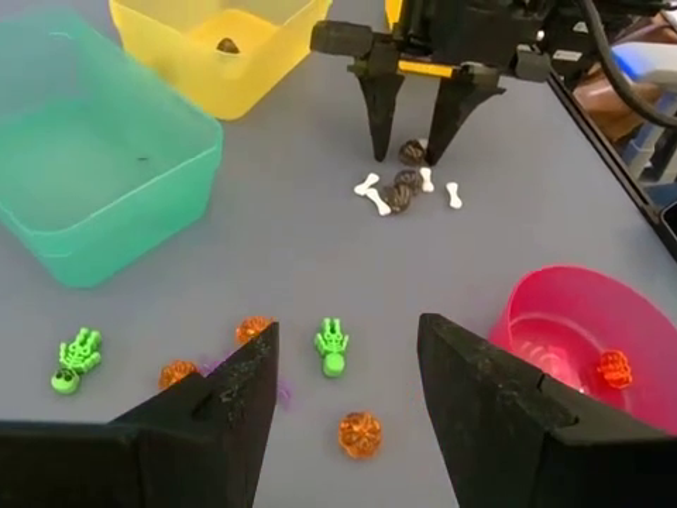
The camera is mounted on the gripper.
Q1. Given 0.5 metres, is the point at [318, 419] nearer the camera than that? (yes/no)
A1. yes

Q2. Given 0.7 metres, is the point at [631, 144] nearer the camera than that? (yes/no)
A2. no

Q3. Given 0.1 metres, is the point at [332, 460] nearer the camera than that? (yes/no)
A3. no

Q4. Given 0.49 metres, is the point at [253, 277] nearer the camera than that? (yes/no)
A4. yes

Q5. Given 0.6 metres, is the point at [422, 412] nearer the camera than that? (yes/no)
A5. yes

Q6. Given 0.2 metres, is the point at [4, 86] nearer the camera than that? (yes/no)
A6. no

